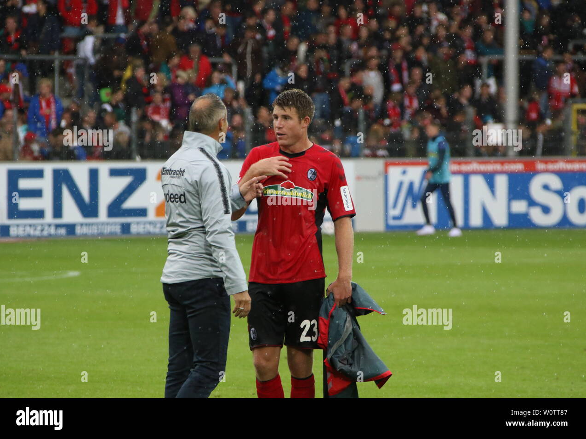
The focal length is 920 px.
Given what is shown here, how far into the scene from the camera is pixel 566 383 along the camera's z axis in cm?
694

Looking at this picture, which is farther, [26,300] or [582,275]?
[582,275]

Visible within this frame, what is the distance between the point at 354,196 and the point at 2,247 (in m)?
6.77

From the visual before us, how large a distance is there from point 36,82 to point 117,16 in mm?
2746

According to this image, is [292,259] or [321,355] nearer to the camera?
[292,259]

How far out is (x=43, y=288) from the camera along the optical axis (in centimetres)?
1178

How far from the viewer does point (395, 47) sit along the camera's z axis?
21925mm

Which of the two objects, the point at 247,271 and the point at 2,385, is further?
the point at 247,271

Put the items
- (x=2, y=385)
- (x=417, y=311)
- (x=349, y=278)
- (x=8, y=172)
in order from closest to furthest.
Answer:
(x=349, y=278)
(x=2, y=385)
(x=417, y=311)
(x=8, y=172)

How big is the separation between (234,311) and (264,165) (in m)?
0.92

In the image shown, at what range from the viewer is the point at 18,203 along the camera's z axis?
1642 centimetres

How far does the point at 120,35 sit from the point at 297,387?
52.5ft

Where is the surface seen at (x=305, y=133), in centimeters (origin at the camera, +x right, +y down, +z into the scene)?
(7, -51, 552)

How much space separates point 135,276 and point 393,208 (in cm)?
750

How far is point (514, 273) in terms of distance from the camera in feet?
43.0

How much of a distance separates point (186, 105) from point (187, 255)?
14.1 meters

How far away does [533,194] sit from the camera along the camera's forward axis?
1921cm

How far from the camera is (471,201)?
1910 cm

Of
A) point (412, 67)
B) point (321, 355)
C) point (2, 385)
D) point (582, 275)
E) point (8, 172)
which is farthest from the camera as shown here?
point (412, 67)

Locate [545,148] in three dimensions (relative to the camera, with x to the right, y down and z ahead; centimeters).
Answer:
(534, -151, 1954)

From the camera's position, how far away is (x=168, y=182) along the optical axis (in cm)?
510

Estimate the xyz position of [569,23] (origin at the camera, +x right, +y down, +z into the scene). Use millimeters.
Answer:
(7246, -5146, 24181)

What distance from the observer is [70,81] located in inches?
756
